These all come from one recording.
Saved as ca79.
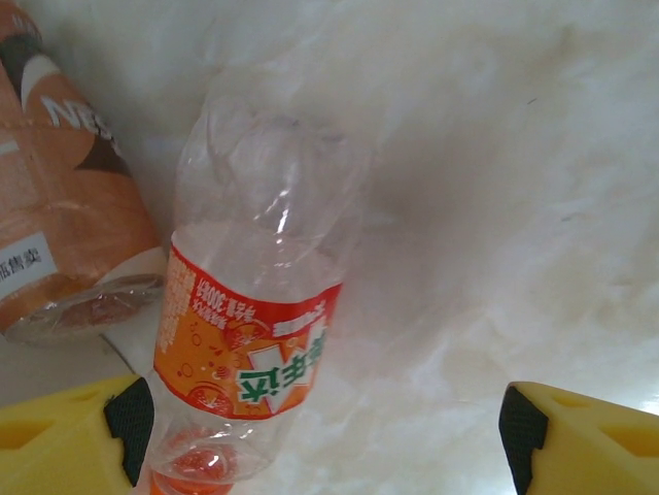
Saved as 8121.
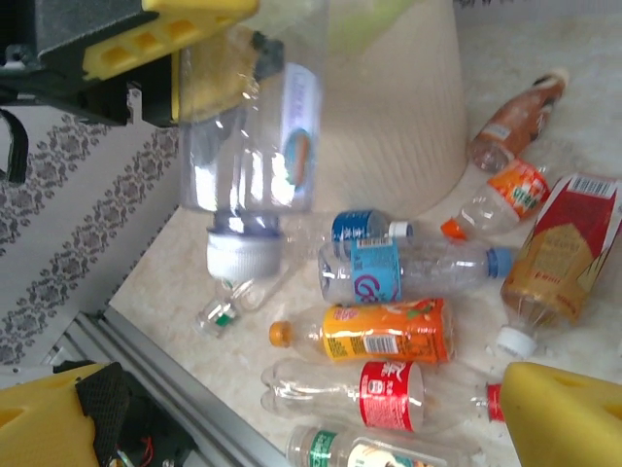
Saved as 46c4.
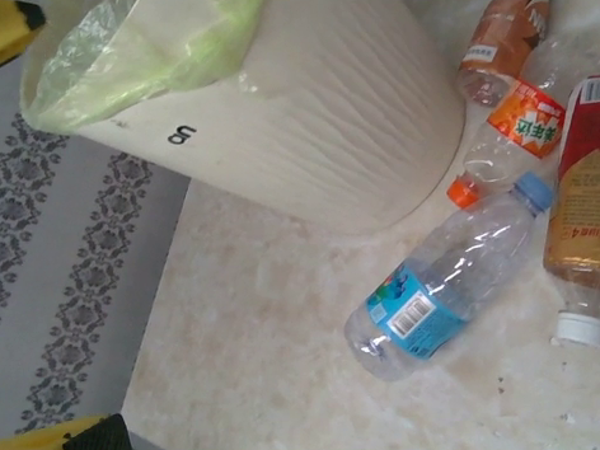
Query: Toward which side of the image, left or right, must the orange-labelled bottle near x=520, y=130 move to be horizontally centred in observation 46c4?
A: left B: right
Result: A: left
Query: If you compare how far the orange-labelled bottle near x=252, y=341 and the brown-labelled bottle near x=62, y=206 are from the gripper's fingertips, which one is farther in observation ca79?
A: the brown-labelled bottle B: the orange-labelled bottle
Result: A: the brown-labelled bottle
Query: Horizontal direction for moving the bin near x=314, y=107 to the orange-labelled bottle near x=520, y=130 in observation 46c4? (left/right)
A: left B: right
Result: B: right
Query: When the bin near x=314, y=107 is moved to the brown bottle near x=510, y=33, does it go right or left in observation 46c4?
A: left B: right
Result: B: right
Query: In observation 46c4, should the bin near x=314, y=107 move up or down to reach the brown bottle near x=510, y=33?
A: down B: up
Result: B: up
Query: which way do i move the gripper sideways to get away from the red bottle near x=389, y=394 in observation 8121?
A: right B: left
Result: B: left
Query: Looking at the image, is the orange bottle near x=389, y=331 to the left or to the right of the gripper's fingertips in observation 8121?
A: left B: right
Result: B: right
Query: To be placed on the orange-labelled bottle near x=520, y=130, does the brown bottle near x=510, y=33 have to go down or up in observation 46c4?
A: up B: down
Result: B: down
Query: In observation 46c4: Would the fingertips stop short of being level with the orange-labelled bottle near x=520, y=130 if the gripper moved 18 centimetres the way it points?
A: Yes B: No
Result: A: Yes
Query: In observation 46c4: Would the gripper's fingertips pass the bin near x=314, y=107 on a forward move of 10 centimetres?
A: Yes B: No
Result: B: No
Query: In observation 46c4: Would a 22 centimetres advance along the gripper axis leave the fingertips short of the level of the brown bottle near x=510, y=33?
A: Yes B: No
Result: A: Yes
